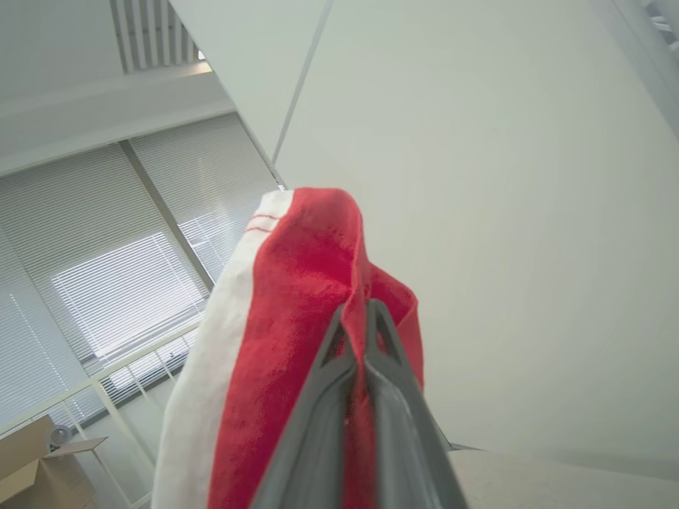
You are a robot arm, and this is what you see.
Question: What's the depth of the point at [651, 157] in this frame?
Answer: Around 15.8 inches.

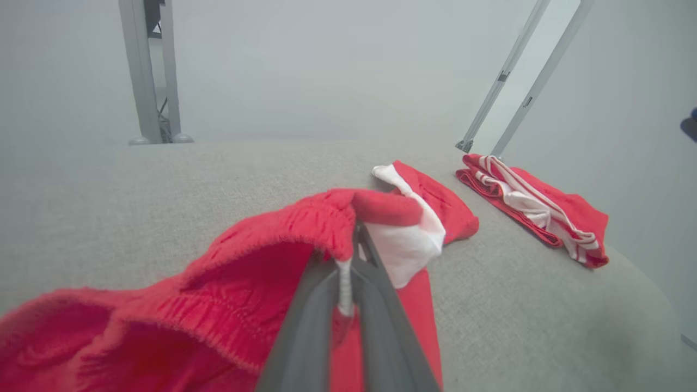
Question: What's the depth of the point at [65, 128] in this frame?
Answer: Around 16.6 inches.

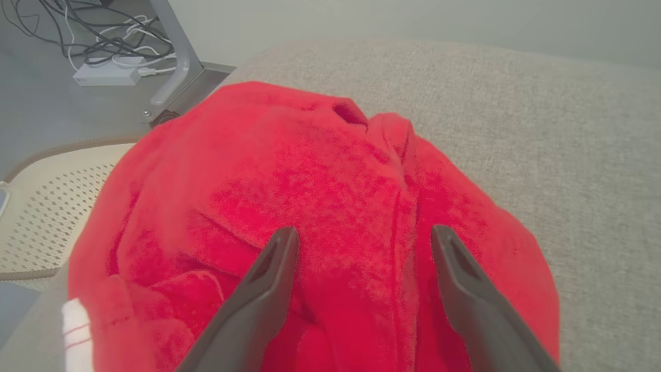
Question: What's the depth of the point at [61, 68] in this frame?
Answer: Around 44.8 inches.

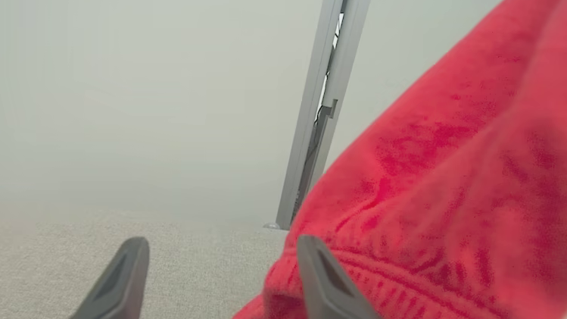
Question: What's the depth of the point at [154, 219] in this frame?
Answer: Around 16.8 inches.

